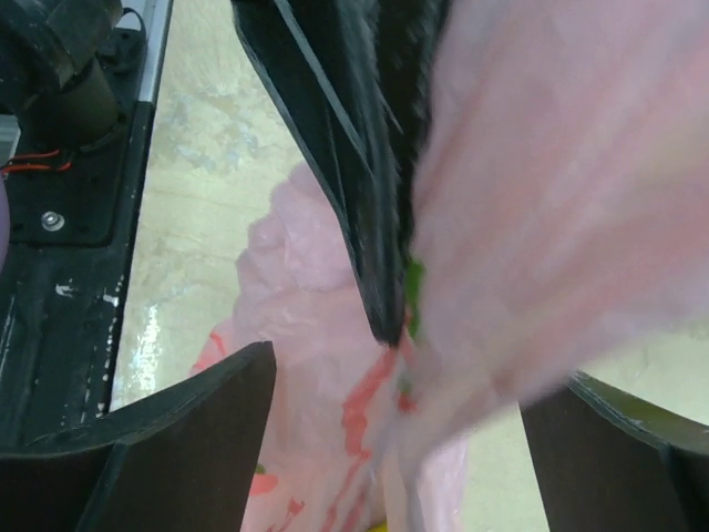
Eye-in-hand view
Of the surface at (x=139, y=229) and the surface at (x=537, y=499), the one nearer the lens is the surface at (x=537, y=499).
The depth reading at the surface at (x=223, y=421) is 10.8 cm.
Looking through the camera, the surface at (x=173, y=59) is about 42.8 cm away.
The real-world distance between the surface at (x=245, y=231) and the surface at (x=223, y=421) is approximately 27.4 cm.
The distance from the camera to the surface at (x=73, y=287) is 33.8 cm.
